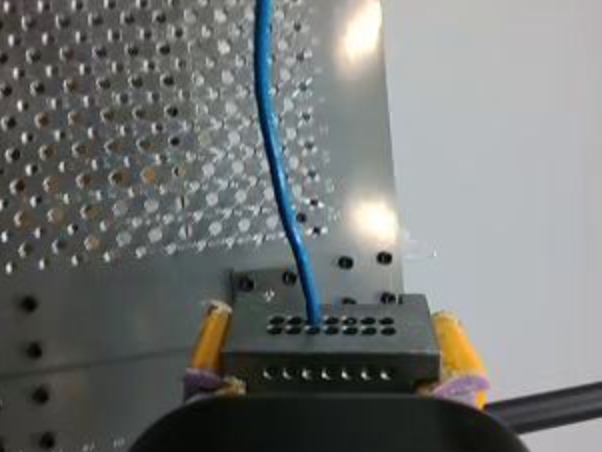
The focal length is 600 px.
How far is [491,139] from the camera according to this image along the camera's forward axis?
1127mm

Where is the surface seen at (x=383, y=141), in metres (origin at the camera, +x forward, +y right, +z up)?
(0.432, 0.059, 0.061)

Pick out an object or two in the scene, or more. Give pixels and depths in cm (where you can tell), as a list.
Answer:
- perforated desk [49, 135]: 39.4 cm
- blue cable [285, 185]
- dark connector [329, 351]

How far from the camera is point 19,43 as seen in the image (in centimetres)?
38.9

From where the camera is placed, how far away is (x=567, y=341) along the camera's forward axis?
1.162 metres

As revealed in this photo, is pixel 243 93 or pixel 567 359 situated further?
pixel 567 359

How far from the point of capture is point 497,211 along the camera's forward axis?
3.684 ft

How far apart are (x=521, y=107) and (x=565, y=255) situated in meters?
0.301

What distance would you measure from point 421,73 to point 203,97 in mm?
783

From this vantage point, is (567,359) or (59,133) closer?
(59,133)

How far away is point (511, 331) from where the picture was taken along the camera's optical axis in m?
1.137

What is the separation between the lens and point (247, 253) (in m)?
0.419

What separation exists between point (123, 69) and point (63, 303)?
0.517ft

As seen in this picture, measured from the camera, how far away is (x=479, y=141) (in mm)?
1121

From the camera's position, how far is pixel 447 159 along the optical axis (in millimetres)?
1107

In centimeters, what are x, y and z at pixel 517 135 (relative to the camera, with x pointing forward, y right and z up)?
(113.9, 41.2, 17.3)

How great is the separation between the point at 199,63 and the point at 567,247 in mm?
966

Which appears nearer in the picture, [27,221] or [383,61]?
[27,221]
